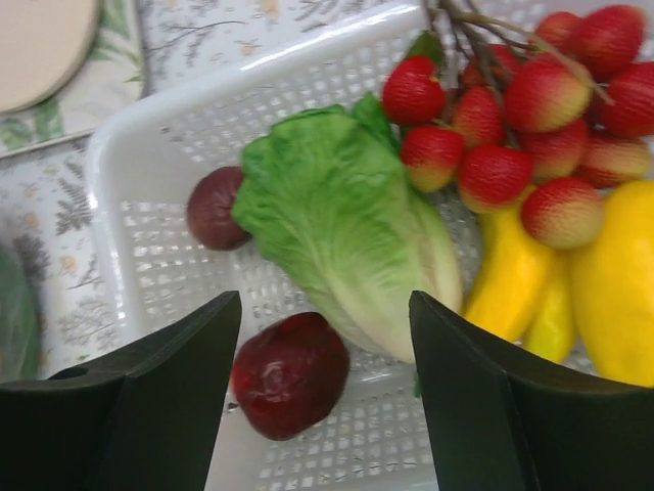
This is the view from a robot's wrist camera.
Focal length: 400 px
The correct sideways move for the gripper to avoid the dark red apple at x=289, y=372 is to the right.
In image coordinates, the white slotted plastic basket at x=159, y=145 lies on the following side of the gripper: left.
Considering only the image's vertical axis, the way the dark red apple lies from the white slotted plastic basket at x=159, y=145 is down.
